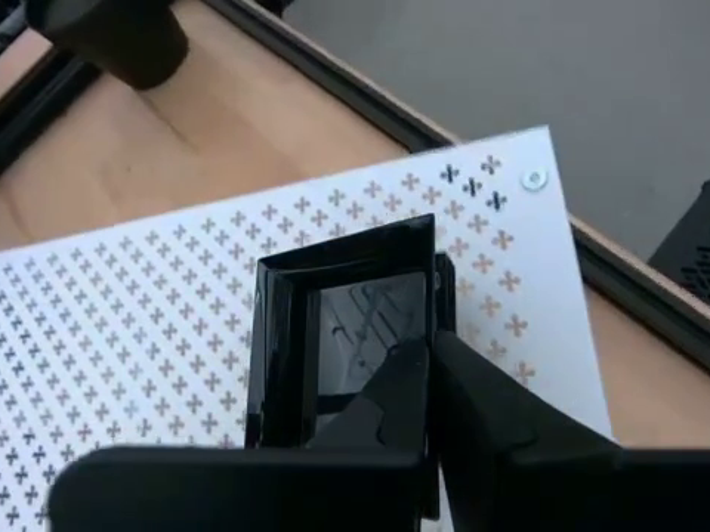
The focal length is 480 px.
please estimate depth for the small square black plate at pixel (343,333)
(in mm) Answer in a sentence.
The small square black plate at pixel (343,333) lies at roughly 147 mm from the camera.
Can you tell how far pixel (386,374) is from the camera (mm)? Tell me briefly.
Along the camera's viewing axis, pixel (386,374) is 80 mm out.
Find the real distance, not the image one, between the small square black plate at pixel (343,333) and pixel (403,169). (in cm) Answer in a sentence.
The estimated distance from pixel (403,169) to the small square black plate at pixel (343,333) is 8.1 cm.
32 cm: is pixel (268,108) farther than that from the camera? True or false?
True
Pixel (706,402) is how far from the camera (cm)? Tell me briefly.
The z-distance from the camera to pixel (706,402) is 24.2 cm.
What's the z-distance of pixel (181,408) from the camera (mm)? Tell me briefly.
The distance from the camera to pixel (181,408) is 195 mm.
